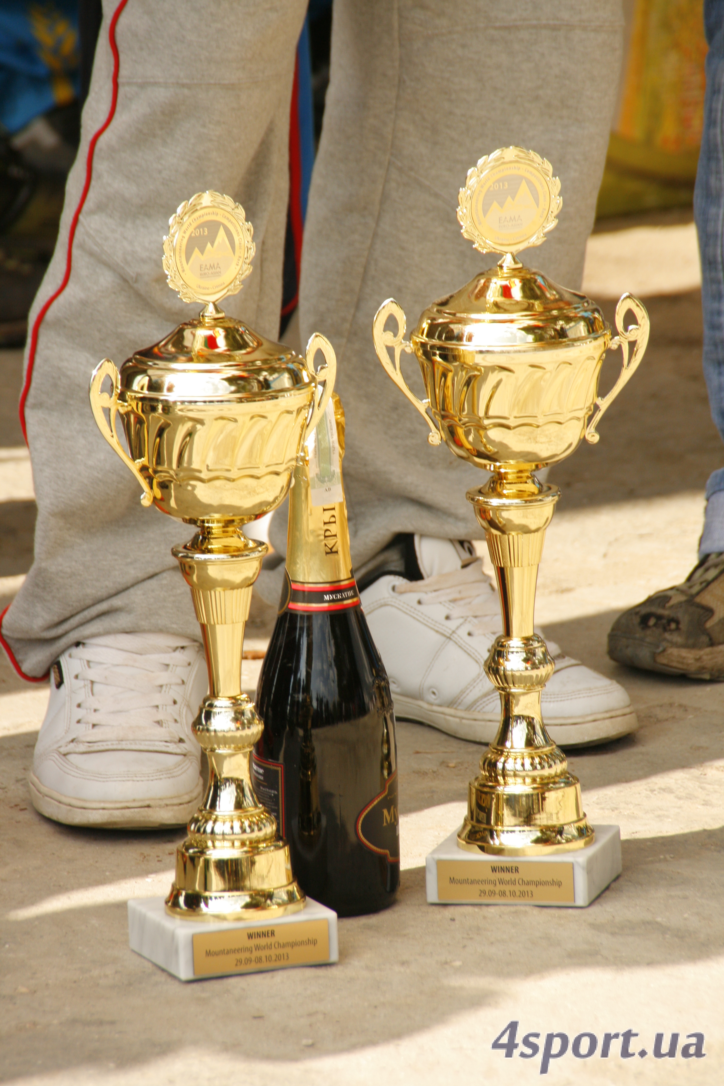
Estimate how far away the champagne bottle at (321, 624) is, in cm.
396.5
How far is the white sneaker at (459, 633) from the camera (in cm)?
433.6
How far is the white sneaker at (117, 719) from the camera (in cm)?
418.1
